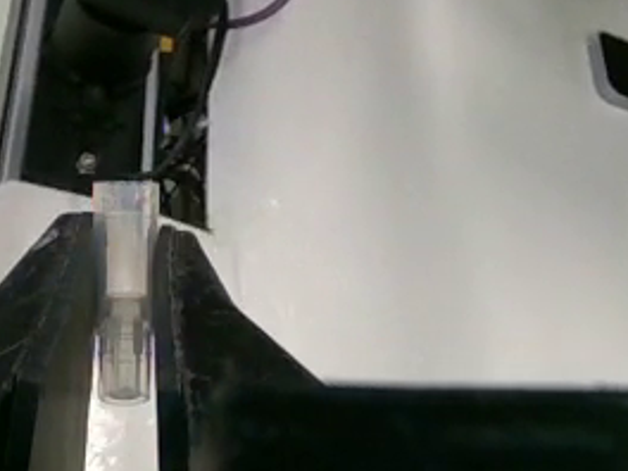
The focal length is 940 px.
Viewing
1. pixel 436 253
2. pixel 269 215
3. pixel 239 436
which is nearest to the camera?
pixel 239 436

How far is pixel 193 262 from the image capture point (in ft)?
0.407

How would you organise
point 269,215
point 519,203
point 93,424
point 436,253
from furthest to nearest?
1. point 519,203
2. point 436,253
3. point 269,215
4. point 93,424

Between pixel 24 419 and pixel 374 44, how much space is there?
657mm

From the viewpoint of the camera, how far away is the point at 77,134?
53.2 centimetres

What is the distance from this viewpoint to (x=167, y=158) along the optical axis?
0.569 meters

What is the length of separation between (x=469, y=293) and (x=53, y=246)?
0.528 m

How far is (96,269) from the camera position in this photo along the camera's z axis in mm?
136

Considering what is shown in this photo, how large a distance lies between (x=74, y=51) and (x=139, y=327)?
1.392 ft

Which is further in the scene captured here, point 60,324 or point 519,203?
point 519,203

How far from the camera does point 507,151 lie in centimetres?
72.4

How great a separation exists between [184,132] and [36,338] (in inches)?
19.62

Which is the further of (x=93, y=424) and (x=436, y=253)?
(x=436, y=253)

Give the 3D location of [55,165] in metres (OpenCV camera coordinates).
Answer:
(-0.146, -0.039, 0.516)

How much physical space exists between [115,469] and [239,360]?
0.394m

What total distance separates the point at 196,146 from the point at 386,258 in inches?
5.56

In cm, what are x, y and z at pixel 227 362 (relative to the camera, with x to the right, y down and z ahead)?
(-0.8, 1.2, 9.0)

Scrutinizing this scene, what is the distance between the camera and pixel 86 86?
546 millimetres

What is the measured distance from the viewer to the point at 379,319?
0.592m

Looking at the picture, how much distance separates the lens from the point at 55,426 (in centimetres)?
10.2

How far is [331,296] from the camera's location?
0.583m

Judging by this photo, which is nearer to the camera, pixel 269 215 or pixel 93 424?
pixel 93 424

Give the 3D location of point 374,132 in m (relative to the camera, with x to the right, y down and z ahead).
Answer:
(0.041, -0.073, 0.669)
